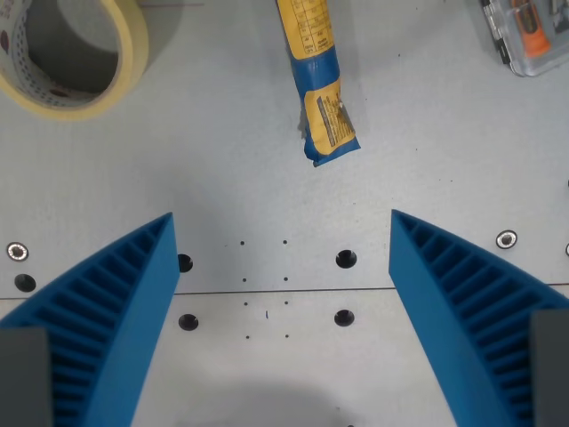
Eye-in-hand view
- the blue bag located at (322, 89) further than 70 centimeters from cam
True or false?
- False.
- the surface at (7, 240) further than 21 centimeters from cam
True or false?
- True.
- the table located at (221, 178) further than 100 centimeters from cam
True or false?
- False.
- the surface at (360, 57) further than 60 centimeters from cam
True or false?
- False.
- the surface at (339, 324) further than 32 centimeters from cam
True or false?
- True.
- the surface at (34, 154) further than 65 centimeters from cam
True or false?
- False.
